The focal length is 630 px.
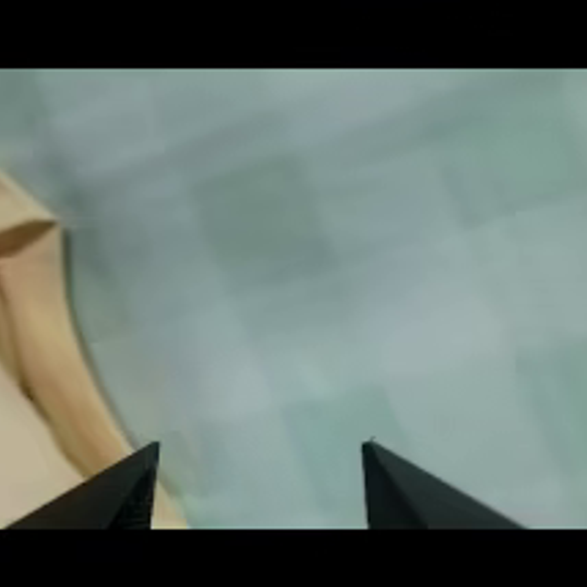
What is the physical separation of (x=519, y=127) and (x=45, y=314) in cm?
18.0

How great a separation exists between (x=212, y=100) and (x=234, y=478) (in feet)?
0.444

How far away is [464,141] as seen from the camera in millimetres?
206

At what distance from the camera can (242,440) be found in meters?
0.227

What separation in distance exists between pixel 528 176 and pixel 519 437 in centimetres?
8.2

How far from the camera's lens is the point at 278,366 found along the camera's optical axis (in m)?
0.222

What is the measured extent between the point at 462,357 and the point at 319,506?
7.2 centimetres

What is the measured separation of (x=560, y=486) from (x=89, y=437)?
170 mm

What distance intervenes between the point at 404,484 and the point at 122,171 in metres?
0.146

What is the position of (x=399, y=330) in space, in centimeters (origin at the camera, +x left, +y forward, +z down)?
(-3.5, 21.2, 1.2)

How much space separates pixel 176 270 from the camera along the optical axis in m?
0.227

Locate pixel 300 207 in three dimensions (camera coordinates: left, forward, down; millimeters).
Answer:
(-2, 216, -29)

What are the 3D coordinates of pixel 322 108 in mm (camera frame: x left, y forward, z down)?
(-9, 213, -61)

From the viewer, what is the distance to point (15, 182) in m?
0.238

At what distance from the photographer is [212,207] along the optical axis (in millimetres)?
222

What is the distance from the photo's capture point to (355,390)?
0.216m

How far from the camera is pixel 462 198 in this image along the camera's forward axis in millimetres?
207

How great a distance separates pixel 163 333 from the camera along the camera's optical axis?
0.758ft
